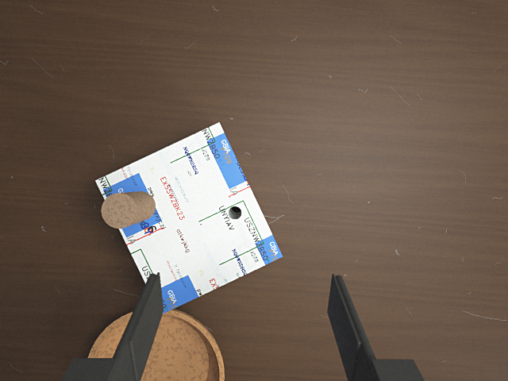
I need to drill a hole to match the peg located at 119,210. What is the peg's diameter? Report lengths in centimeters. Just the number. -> 2.2
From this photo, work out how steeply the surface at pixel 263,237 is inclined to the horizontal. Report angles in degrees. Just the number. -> 0
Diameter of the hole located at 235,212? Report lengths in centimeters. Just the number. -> 1.0
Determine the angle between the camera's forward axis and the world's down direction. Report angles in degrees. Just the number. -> 2
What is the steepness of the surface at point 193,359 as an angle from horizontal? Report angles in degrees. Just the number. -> 0
